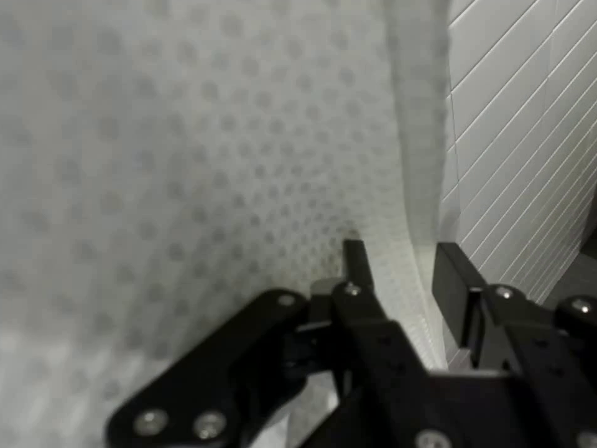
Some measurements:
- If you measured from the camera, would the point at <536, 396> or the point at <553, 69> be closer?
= point at <536, 396>
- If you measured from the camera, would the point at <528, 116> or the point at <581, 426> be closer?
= point at <581, 426>
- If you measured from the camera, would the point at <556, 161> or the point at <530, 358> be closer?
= point at <530, 358>
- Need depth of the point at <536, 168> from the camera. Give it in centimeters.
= 81.4
